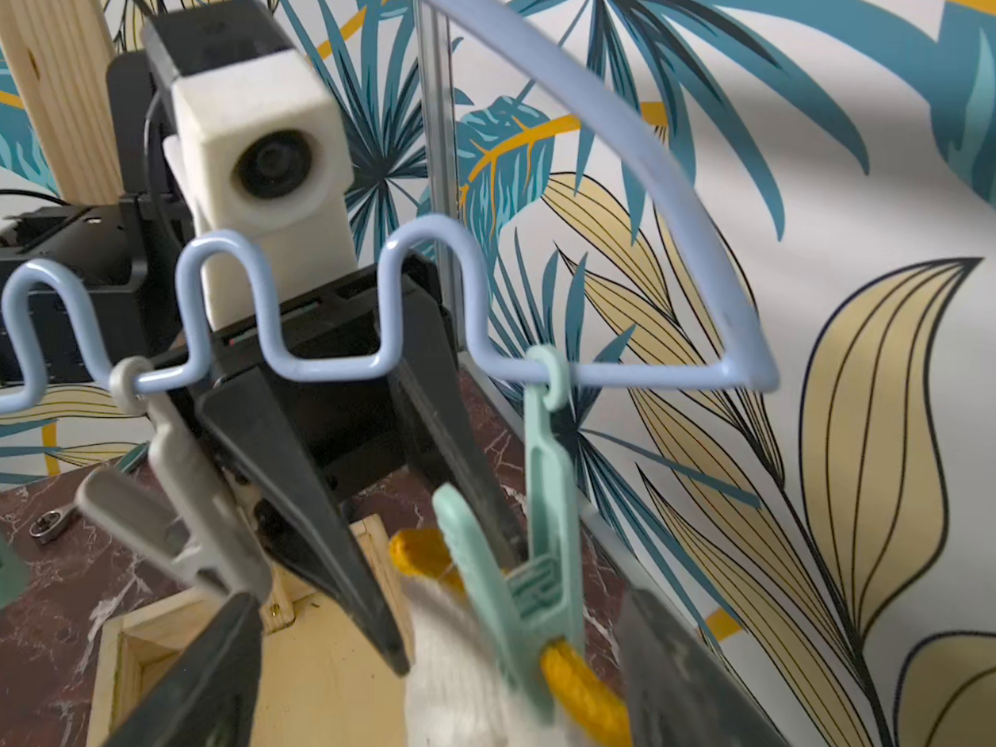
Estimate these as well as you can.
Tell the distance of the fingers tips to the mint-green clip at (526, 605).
~37 millimetres
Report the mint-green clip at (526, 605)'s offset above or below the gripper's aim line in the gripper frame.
24 millimetres down
